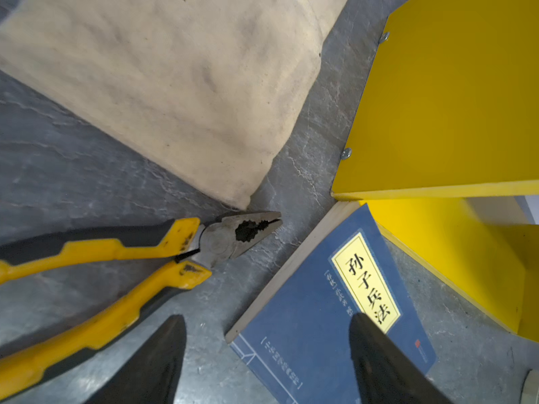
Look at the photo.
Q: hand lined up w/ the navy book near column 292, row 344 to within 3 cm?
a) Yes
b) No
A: b) No
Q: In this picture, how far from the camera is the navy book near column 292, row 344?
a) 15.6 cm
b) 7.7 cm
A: a) 15.6 cm
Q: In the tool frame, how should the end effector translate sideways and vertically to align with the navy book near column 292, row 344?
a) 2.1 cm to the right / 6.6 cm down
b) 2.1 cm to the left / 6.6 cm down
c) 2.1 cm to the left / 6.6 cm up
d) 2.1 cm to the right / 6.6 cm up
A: a) 2.1 cm to the right / 6.6 cm down
